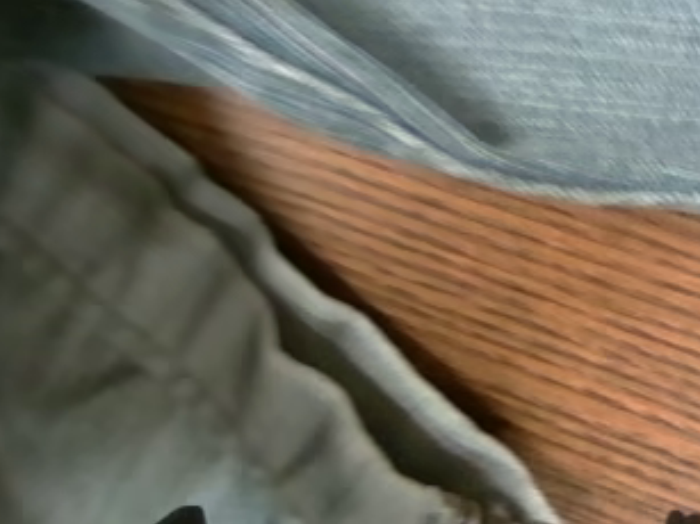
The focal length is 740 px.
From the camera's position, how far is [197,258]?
0.143 metres

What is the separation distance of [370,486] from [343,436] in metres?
0.011

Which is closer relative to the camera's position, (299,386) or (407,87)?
(407,87)

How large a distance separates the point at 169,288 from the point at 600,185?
3.22 inches

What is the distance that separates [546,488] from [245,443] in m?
0.059

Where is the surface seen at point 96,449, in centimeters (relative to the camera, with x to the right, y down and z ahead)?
(-5.2, 3.9, 16.2)

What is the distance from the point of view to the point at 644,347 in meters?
0.118

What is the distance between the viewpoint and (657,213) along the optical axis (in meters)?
0.111

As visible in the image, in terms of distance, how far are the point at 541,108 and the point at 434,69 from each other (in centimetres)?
1.8

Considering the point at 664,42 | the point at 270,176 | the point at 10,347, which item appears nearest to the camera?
the point at 664,42

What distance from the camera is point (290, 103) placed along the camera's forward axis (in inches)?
4.99

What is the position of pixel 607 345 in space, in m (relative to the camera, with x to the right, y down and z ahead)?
(0.043, 0.014, 0.120)

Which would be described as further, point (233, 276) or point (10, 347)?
point (10, 347)

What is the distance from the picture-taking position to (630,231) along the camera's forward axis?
0.372ft

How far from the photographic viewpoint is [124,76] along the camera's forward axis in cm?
14.1

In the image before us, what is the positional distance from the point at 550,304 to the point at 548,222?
0.046 ft

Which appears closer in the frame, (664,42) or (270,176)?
(664,42)

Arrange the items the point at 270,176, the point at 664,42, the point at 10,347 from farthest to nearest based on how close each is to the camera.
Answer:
the point at 10,347
the point at 270,176
the point at 664,42

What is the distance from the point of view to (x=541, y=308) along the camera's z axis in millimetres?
122

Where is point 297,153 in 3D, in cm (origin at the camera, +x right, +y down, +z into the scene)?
(-0.8, -1.9, 13.0)

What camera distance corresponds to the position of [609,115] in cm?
11.0

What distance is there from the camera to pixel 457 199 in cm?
12.2

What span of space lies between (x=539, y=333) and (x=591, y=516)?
0.120 feet
